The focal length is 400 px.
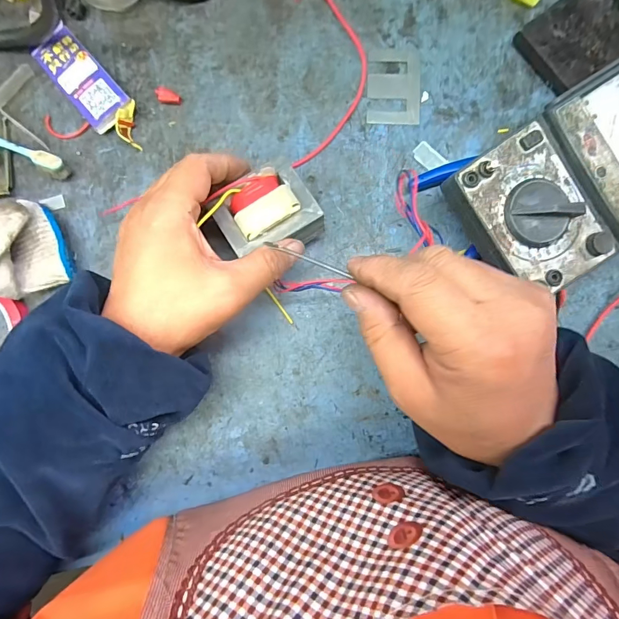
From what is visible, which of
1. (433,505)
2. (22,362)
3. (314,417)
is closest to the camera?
(433,505)

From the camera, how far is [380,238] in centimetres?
32.4

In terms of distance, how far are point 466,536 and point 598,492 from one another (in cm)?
8.9

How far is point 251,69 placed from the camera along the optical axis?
336mm

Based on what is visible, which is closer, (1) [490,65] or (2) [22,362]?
(2) [22,362]

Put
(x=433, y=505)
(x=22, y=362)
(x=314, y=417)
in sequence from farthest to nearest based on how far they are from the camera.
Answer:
(x=314, y=417), (x=22, y=362), (x=433, y=505)

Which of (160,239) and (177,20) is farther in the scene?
(177,20)

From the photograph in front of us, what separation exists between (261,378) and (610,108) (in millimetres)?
320

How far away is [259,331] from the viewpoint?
0.320m

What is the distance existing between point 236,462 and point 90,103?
30.6 cm

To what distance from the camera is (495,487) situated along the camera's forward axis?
0.640 ft

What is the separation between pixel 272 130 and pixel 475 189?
17.1 cm

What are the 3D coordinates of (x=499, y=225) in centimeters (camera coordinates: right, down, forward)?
(13.1, -5.8, 27.3)

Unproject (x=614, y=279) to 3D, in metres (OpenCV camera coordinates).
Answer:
(0.247, -0.025, 0.322)

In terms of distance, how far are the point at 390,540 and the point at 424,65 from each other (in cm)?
35.4

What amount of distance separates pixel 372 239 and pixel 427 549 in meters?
0.222

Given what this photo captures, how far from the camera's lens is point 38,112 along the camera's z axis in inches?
13.05

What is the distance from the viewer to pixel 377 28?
341 mm

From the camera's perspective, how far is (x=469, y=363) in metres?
0.170

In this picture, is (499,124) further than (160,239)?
Yes

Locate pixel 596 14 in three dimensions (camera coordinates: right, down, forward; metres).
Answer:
(0.235, -0.241, 0.326)

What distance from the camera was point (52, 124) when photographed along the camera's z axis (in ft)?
1.085

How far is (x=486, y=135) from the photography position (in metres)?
0.331
